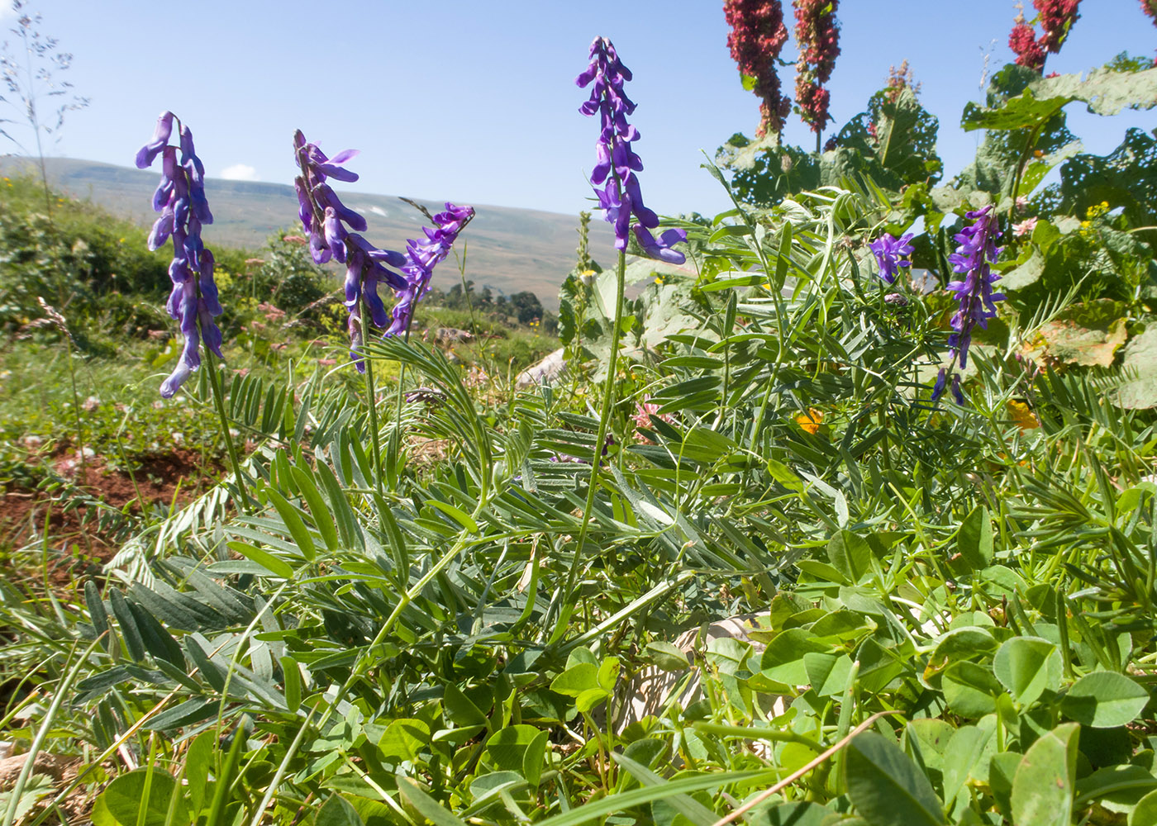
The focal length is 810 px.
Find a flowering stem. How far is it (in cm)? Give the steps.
Position in the image: (599, 441)
Edge pixels: (554, 638), (624, 250)
Apparent size = sqrt((624 - 554)^2 + (638 - 250)^2) = 394 px
True size ≈ 12.5 cm
Distance = focal length * true size / apparent size = 810 * 12.5 / 394 = 25.7 cm
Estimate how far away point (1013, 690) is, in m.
0.20
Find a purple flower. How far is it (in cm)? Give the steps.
Position in the image: (185, 244)
Edge pixels: (169, 112), (197, 367)
Apparent size = sqrt((197 - 169)^2 + (367 - 112)^2) = 257 px
True size ≈ 10.5 cm
Distance = focal length * true size / apparent size = 810 * 10.5 / 257 = 33.1 cm
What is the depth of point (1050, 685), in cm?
19.5
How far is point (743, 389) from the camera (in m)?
0.36
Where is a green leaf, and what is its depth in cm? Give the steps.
Position in the image: (888, 785)
Edge pixels: (848, 745), (940, 825)
Apparent size = sqrt((940 - 848)^2 + (825 - 745)^2) = 122 px
True size ≈ 2.5 cm
Distance = focal length * true size / apparent size = 810 * 2.5 / 122 = 16.6 cm
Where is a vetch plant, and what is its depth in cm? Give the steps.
Position in the image: (621, 218)
Edge pixels: (557, 634), (612, 46)
Apparent size = sqrt((612 - 557)^2 + (634 - 46)^2) = 591 px
True size ≈ 21.9 cm
Distance = focal length * true size / apparent size = 810 * 21.9 / 591 = 30.0 cm
